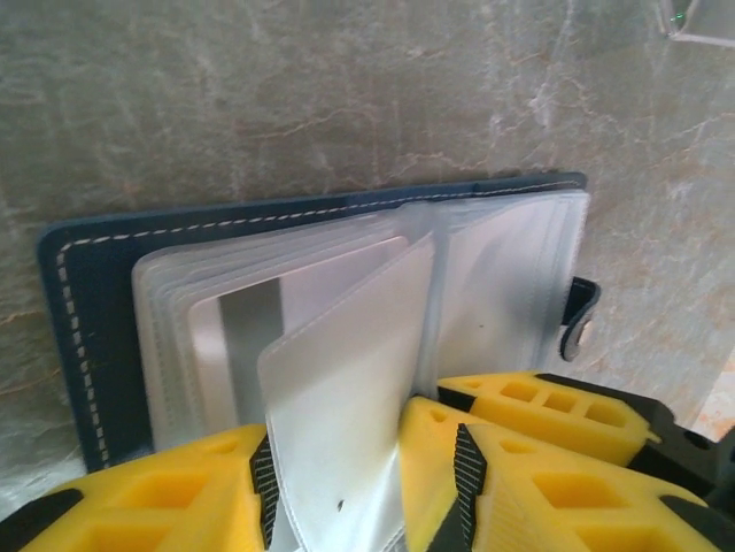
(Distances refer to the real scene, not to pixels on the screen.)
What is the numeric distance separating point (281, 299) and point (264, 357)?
0.013 metres

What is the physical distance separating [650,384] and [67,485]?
1.237 feet

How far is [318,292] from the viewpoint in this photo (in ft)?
0.337

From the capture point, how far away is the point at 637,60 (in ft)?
0.527

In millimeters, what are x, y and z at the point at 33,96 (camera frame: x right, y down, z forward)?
(-48, -27, 66)

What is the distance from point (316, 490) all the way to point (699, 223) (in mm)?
274

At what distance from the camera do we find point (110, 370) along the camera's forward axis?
85mm

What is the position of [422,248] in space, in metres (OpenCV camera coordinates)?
(0.016, -0.007, 0.118)

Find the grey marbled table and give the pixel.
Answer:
(346, 93)

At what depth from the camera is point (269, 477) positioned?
8.5 cm

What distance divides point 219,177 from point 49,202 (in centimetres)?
2.8

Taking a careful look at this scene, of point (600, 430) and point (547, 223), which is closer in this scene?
point (600, 430)

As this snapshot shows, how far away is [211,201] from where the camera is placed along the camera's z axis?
8.8 cm

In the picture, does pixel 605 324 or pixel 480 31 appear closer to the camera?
pixel 480 31

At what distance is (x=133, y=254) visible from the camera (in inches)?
3.20

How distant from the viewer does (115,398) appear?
0.286ft

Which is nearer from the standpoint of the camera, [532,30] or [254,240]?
[254,240]

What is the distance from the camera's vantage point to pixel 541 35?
0.126 metres
